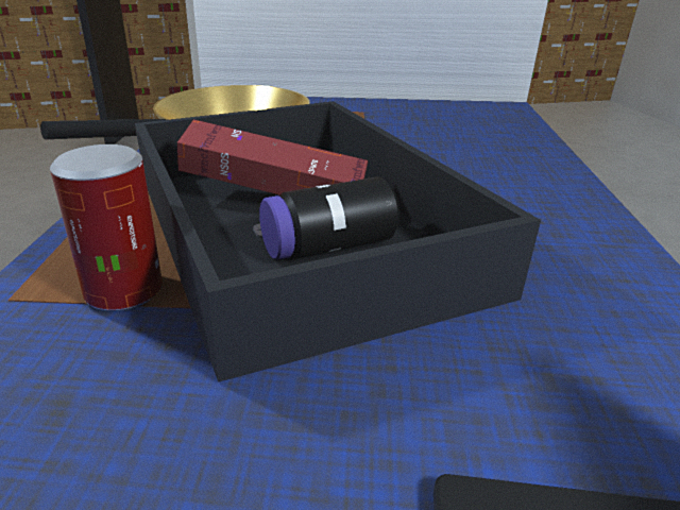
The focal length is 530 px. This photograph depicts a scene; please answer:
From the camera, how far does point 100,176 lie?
0.36 m

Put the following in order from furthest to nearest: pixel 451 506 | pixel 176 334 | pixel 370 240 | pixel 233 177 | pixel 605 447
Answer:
pixel 233 177, pixel 370 240, pixel 176 334, pixel 605 447, pixel 451 506

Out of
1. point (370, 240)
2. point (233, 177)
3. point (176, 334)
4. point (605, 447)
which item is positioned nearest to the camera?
point (605, 447)

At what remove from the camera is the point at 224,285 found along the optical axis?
327 mm

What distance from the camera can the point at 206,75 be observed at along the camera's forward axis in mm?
1066

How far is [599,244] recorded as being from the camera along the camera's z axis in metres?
0.55

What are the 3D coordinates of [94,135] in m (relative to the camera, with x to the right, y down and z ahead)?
(-0.314, -0.153, 0.654)

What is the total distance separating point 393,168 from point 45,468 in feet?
1.41

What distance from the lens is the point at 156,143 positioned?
62.6 cm

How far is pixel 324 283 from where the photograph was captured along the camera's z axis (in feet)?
1.17

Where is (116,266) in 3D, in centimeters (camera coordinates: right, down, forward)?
(-17.3, 0.9, 39.7)

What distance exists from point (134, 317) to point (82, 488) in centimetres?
15.7

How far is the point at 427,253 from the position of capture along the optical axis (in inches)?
15.16

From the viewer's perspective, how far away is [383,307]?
1.286 feet

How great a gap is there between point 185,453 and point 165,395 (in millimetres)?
51

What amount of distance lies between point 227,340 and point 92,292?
0.463ft

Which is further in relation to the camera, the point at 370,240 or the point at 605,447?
the point at 370,240

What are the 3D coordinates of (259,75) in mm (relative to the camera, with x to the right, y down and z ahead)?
(-162, -362, 1061)

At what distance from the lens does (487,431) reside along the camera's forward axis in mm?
336

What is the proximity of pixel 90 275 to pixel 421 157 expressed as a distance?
325mm

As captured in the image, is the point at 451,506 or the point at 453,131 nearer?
the point at 451,506

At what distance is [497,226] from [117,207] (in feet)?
0.93
